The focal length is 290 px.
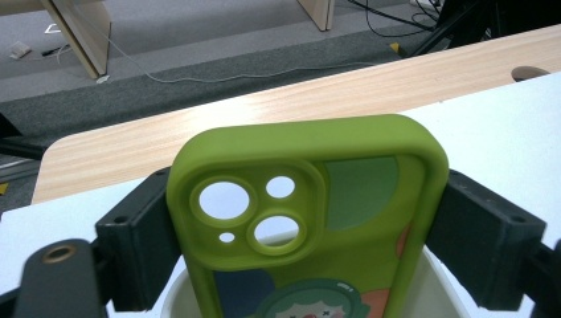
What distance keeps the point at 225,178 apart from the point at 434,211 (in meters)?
0.055

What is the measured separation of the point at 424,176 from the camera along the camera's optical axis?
69mm

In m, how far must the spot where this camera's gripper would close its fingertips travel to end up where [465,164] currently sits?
0.196

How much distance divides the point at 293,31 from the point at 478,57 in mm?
1387

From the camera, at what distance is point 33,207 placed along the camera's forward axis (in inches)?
8.94

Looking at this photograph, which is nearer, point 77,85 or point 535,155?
point 535,155

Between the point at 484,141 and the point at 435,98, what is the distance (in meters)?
0.082

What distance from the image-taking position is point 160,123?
0.308 m

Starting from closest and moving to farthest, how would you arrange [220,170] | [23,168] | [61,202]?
[220,170] < [61,202] < [23,168]

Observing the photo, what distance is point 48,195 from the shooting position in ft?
0.848

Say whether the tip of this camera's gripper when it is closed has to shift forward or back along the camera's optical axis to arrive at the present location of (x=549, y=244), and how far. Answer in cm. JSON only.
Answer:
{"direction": "forward", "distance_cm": 8.6}

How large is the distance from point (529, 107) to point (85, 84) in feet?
5.345

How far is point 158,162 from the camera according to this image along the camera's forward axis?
0.900ft

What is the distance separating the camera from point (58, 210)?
0.740 ft

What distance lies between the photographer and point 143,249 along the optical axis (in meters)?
0.063

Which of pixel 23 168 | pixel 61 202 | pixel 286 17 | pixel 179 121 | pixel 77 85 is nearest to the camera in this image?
pixel 61 202

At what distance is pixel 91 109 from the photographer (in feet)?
4.134

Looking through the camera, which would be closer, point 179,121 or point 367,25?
point 179,121

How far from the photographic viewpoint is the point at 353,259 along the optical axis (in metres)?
0.082

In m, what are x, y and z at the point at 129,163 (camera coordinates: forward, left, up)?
(0.275, 0.144, -0.005)

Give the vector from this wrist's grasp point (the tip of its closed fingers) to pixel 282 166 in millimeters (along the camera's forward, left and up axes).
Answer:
(-50, 10, 5)

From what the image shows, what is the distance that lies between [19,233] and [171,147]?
13.2 centimetres

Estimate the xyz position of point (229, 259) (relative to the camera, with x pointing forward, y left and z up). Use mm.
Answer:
(74, 13, -26)

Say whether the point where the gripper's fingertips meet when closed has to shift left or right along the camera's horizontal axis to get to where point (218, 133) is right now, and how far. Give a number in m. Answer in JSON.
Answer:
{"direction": "left", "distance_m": 0.025}

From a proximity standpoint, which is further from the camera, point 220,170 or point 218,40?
point 218,40

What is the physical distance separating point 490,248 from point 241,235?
5.6 centimetres

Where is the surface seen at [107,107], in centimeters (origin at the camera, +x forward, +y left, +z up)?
(126.3, 75.8, 22.6)
